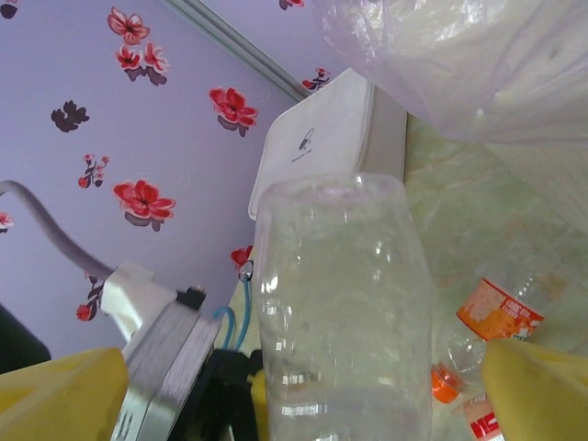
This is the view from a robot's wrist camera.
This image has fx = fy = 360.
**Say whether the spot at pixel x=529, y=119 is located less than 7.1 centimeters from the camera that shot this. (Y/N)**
N.

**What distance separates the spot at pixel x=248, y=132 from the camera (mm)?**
802 millimeters.

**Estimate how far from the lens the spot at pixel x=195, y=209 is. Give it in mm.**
751 millimeters.

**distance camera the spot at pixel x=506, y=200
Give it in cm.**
37.9 centimeters.

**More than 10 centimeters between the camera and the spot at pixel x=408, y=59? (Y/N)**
Y.

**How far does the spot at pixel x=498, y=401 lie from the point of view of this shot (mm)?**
87 millimeters.

